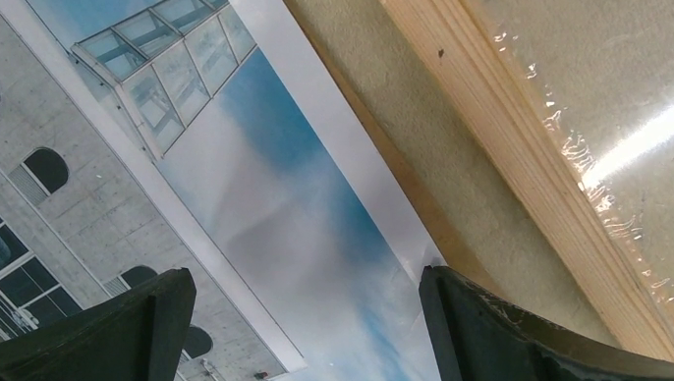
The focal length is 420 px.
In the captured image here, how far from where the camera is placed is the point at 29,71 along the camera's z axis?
0.497ft

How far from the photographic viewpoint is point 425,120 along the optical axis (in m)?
0.134

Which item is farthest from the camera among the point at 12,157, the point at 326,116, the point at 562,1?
the point at 12,157

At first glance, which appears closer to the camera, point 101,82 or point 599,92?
point 599,92

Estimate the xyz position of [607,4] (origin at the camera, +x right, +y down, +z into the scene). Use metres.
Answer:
(0.072, -0.049, 0.113)

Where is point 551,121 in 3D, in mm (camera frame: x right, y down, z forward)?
(64, -21, 127)

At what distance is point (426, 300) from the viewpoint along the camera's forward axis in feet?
0.503

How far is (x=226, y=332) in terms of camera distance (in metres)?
0.183

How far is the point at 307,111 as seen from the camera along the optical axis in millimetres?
138

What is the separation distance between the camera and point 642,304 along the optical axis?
0.143m

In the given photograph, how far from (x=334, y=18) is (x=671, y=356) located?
164mm

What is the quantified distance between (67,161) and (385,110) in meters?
0.125

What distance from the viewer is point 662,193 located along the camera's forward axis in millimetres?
128

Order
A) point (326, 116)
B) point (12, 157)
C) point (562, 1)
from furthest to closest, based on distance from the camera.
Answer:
point (12, 157) → point (326, 116) → point (562, 1)

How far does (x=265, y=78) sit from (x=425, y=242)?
7.7 centimetres

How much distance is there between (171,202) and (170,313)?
2.05 inches

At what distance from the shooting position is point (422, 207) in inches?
5.68

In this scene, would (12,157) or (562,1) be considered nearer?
(562,1)

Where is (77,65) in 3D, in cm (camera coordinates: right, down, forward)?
(-9.1, -4.4, 14.7)

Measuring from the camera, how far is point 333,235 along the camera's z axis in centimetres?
15.4

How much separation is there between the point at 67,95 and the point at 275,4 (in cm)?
8.6

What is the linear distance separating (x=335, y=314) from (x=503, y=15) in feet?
0.392

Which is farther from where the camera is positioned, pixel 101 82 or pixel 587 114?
pixel 101 82
